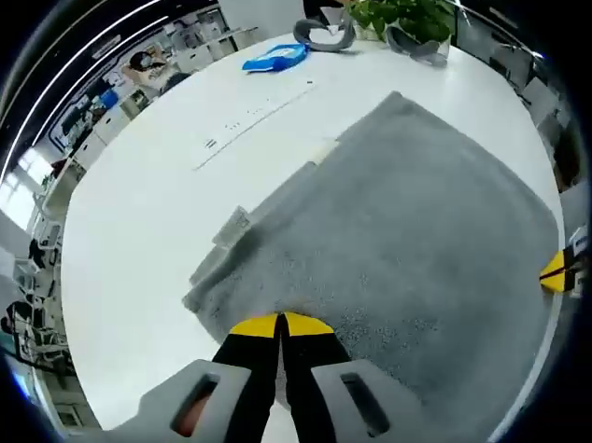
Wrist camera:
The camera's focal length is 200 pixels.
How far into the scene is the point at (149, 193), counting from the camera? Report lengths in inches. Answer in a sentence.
The distance between the lens and the point at (149, 193) is 8.8 inches.
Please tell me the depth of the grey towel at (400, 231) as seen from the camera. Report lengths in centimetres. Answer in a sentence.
The grey towel at (400, 231) has a depth from the camera of 14.5 centimetres.
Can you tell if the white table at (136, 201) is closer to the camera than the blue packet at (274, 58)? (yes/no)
Yes
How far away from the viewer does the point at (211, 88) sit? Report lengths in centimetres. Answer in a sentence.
Seen from the camera, the point at (211, 88) lies at a depth of 37.2 centimetres.
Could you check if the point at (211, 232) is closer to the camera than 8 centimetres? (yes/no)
No
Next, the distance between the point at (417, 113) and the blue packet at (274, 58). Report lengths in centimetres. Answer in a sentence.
The vector from the point at (417, 113) to the blue packet at (274, 58) has a length of 31.8 centimetres.
